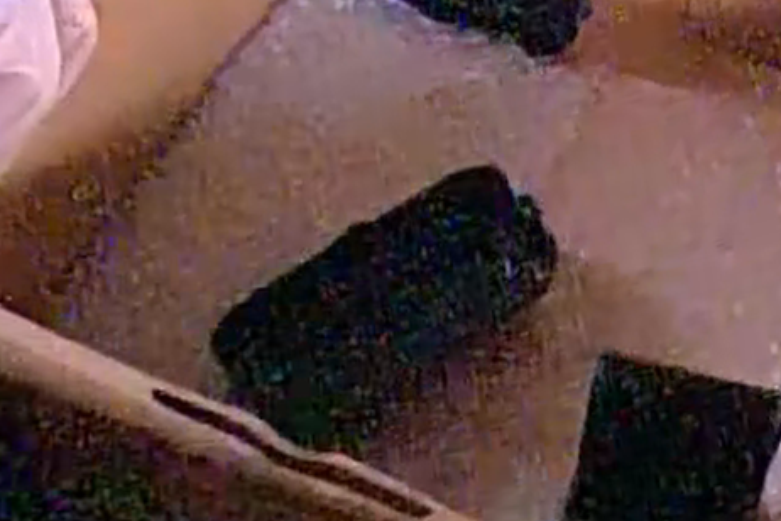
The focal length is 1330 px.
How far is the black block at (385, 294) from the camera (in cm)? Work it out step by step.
Edge pixels: (243, 408), (509, 179)
Actual span: about 11.4 cm
Span in pixels = sqrt((509 - 243)^2 + (408 - 179)^2) = 351 px
Depth = focal length * actual span / span in pixels = 1330 * 11.4 / 351 = 43.2 cm
